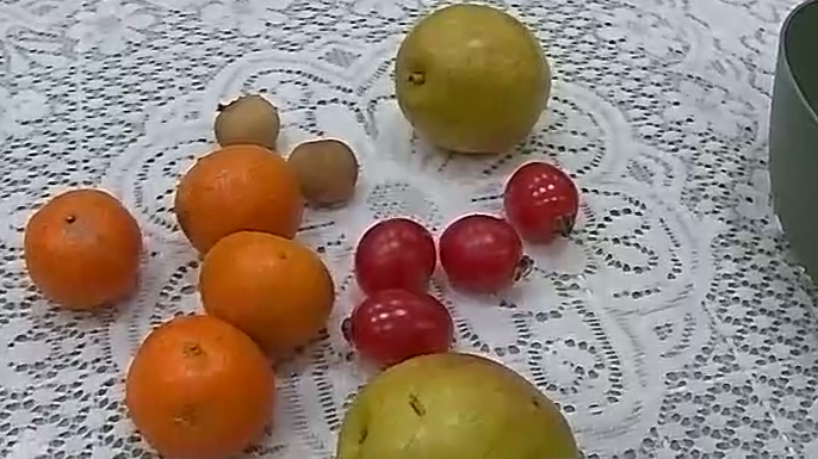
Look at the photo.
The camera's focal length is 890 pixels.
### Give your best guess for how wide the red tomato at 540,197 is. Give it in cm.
approximately 2.9 centimetres

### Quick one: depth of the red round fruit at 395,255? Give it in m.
approximately 0.311 metres

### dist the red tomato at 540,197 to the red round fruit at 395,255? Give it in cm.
approximately 6.7 centimetres

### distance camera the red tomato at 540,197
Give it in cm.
approximately 33.8 centimetres

